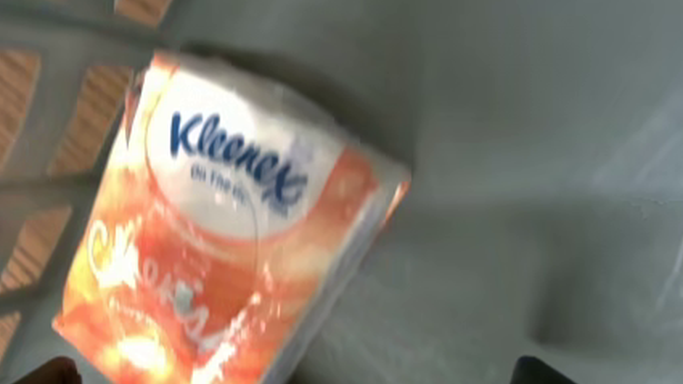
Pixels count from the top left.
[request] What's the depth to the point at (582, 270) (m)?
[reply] Around 0.108 meters.
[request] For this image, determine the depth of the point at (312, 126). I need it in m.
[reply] 0.103 meters from the camera.
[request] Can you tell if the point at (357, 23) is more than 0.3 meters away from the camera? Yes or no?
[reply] No
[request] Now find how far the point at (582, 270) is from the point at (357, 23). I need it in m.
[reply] The distance is about 0.067 meters.
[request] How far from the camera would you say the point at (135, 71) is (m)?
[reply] Close to 0.106 meters.
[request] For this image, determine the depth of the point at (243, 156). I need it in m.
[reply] About 0.100 meters.
